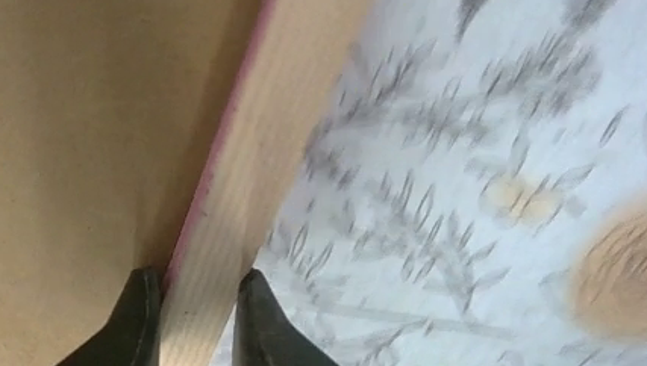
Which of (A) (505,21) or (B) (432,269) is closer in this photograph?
(A) (505,21)

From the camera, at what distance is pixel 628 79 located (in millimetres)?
149

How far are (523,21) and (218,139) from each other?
0.214 feet

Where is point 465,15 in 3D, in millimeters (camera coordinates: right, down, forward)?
(27, -33, 137)

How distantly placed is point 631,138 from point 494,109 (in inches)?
1.23

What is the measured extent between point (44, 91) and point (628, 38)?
11.9 centimetres

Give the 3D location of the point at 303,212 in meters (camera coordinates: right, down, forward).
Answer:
(-0.005, 0.007, 0.154)

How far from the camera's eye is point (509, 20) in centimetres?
13.9

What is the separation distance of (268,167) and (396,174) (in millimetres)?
30

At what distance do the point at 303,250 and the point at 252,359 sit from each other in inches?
2.61

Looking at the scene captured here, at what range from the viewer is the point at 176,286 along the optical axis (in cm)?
15.0

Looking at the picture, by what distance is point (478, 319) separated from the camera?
0.175 meters

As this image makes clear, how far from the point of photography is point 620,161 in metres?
0.158

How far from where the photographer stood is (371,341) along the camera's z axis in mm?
175

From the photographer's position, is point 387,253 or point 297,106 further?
point 387,253

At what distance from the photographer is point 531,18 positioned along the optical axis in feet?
0.458

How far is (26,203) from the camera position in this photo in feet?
0.465

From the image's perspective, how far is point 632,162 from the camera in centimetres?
15.9

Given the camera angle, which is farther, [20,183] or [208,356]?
[208,356]

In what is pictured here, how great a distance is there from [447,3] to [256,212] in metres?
0.058

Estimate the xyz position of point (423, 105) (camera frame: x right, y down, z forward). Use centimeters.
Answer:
(2.0, -1.6, 14.5)
